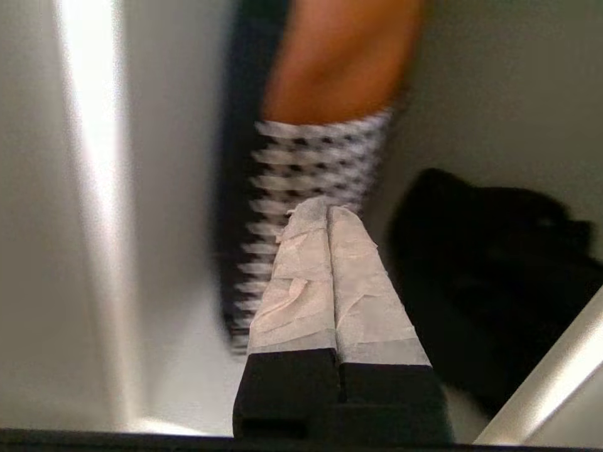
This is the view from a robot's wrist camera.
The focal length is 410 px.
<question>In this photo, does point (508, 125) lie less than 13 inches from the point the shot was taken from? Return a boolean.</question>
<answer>False</answer>
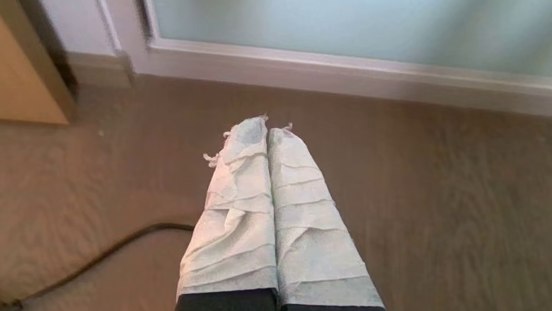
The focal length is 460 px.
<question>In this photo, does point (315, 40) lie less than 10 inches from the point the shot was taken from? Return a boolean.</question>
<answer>False</answer>
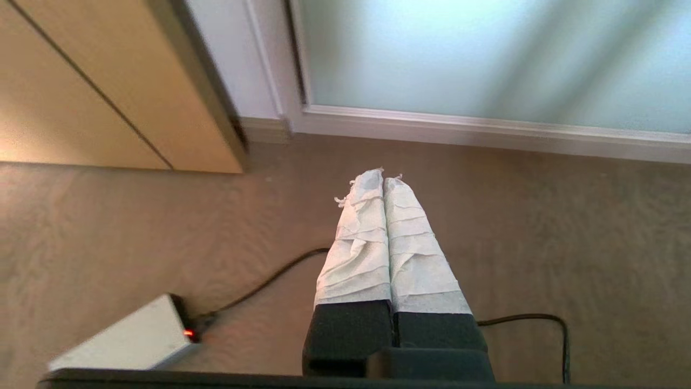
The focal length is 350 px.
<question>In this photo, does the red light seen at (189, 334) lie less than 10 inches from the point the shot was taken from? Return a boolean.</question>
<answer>False</answer>
